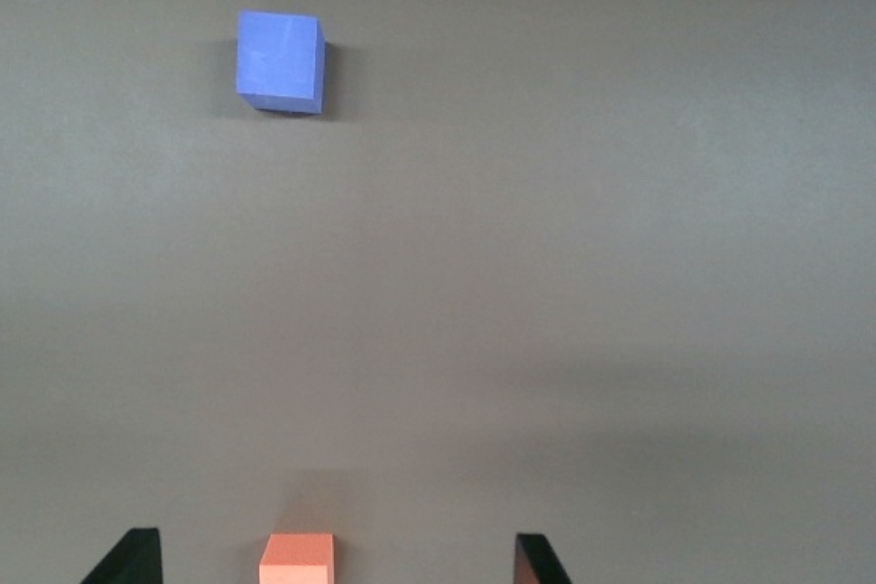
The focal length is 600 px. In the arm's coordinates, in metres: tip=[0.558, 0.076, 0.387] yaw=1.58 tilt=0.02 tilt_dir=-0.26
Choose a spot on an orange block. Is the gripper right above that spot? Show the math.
Orange block: at (297, 559)
Going straight down, the gripper lands at: (369, 334)
Error right in the image ~ -0.067 m
Error up in the image ~ -0.199 m
Image right, in the arm's axes = (cos(yaw), sin(yaw)) = (cos(1.58), sin(1.58)) = (-0.009, 1.000)
Image up, in the arm's axes = (-sin(yaw), cos(yaw)) = (-1.000, -0.009)
Move = error right * image right + error up * image up = -0.067 * (-0.009, 1.000) + (-0.199) * (-1.000, -0.009) = (0.200, -0.065) m
Target = tip + move = (0.558, 0.076) + (0.200, -0.065) = (0.758, 0.011) m
Length of the move = sqrt(0.200**2 + (-0.065)**2) = 0.210 m
Lined up (within 0.02 m)? 0.210 >= 0.02, so no
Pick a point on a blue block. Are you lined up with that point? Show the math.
Blue block: at (280, 47)
Going straight down, the gripper lands at: (369, 334)
Error right in the image ~ -0.064 m
Error up in the image ~ 0.231 m
Image right, in the arm's axes = (cos(yaw), sin(yaw)) = (cos(1.58), sin(1.58)) = (-0.009, 1.000)
Image up, in the arm's axes = (-sin(yaw), cos(yaw)) = (-1.000, -0.009)
Move = error right * image right + error up * image up = -0.064 * (-0.009, 1.000) + 0.231 * (-1.000, -0.009) = (-0.230, -0.066) m
Target = tip + move = (0.558, 0.076) + (-0.230, -0.066) = (0.328, 0.010) m
Length of the move = sqrt((-0.230)**2 + (-0.066)**2) = 0.239 m
Lined up (within 0.02 m)? 0.239 >= 0.02, so no
